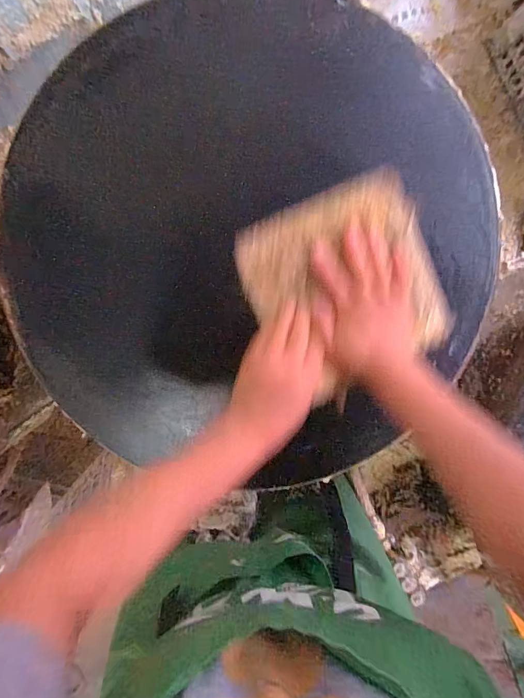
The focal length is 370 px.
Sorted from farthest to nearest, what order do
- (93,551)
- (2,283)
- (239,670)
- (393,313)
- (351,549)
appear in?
(351,549) > (2,283) > (393,313) > (93,551) > (239,670)

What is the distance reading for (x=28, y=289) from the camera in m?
0.480

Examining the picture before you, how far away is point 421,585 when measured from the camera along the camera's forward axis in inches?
25.85

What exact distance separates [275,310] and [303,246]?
82 millimetres

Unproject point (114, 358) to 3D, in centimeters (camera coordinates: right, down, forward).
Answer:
(-20.7, 0.5, 51.7)

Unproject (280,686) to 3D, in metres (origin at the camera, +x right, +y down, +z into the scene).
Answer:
(0.010, 0.180, 0.227)

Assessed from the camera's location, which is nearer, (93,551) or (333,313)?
(93,551)

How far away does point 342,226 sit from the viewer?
0.410 meters

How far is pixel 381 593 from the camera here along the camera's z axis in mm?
513

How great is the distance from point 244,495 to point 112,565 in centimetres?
33.6

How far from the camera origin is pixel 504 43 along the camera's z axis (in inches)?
37.28

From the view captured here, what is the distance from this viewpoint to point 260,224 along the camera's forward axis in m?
0.415

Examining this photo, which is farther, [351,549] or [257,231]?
[351,549]

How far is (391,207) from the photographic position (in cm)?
40.8

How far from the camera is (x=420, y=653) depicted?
26.3 cm

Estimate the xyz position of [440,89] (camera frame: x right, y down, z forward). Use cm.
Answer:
(20.4, -30.2, 39.0)

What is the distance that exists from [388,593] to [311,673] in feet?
1.105

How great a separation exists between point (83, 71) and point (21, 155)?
5.06 inches

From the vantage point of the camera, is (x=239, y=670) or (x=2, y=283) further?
(x=2, y=283)

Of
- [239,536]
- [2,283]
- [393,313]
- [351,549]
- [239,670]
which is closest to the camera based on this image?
[239,670]

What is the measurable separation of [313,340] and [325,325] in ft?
0.071

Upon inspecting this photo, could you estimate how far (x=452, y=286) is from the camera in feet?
1.473

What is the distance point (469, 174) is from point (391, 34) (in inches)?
7.16
